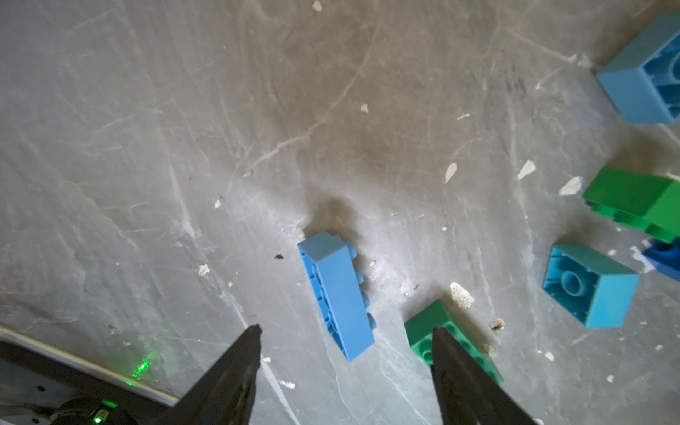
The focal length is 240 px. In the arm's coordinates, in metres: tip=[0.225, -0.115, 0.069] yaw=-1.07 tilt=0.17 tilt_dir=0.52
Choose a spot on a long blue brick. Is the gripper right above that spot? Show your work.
Long blue brick: pixel (337, 294)
Where the gripper would land: (341, 288)
Gap right in the image ≈ -0.002 m
Gap up in the image ≈ -0.002 m
Image right, in the arm's axes = (cos(yaw), sin(yaw)) = (cos(-1.07), sin(-1.07)) = (0.480, -0.877)
Image up, in the arm's axes = (-sin(yaw), cos(yaw)) = (0.877, 0.480)
Move = gap right × image right + gap up × image up = -0.002 × (0.480, -0.877) + (-0.002) × (0.877, 0.480) = (-0.003, 0.001) m
New position = tip + move = (0.225, -0.115) + (-0.003, 0.001) = (0.222, -0.114) m
Distance to move = √((-0.003)² + 0.001²) = 0.003 m
Lined up (within 0.02 m)? 0.003 < 0.02, so yes
